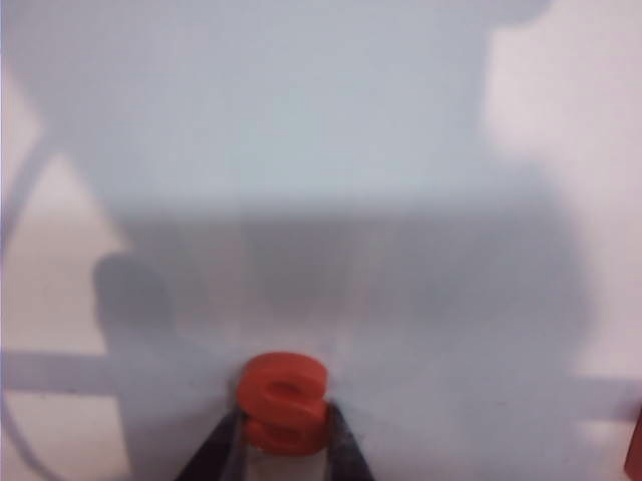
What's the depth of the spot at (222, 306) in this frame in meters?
0.093 meters

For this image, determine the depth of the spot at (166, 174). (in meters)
0.084 meters

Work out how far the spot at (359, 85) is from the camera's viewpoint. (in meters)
0.077 meters

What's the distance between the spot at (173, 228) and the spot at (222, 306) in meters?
0.018 meters

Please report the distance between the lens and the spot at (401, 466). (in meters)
0.106 meters

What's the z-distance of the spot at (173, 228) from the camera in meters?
0.088 meters

